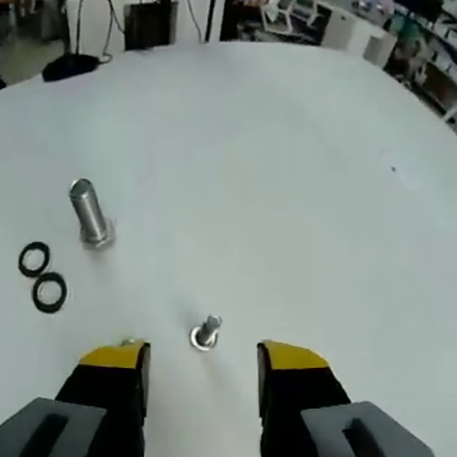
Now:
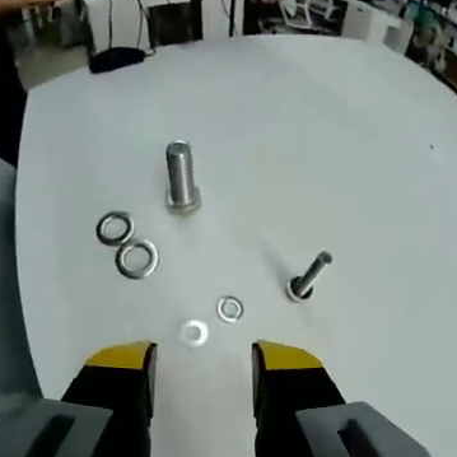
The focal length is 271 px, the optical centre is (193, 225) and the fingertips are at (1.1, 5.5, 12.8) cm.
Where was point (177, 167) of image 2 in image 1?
[82, 206]
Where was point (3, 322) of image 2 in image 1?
out of view
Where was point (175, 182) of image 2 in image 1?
[83, 219]
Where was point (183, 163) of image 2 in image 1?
[88, 202]
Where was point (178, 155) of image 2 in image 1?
[81, 196]
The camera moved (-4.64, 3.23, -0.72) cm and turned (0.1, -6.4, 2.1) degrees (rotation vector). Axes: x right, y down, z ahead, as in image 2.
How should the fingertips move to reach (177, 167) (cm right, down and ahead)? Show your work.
Same point in image 1: (82, 206)
Lens distortion: too large to triangulate
Depth by eye: about 19.4 cm
Right of the camera: about -1.2 cm
Down from the camera: about -4.3 cm
From the fingertips = (right, down, depth) - fingertips = (-1.2, -4.3, 19.4) - (1.1, 5.5, 12.8) = (-2.3, -9.8, 6.6) cm
Is that point where the fingertips would close? no
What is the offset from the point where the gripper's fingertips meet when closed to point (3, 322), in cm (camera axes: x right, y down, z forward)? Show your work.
Same point in image 1: out of view, so can't triangulate
Depth by eye: about 20.5 cm
Right of the camera: about -18.7 cm
Down from the camera: about 9.5 cm
From the fingertips = (right, down, depth) - fingertips = (-18.7, 9.5, 20.5) - (1.1, 5.5, 12.8) = (-19.8, 4.0, 7.7) cm
Is that point where the fingertips would close? no
